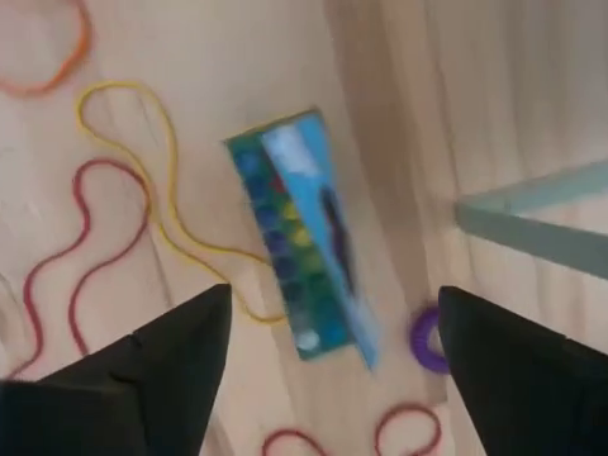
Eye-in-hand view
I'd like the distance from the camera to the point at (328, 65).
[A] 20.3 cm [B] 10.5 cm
A
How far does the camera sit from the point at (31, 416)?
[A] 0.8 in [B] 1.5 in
B
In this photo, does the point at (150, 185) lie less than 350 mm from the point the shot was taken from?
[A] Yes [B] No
A
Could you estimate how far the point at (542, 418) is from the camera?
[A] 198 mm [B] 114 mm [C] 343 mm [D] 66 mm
D
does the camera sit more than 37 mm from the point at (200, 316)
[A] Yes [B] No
A
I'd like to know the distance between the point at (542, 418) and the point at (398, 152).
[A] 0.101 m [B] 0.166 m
B
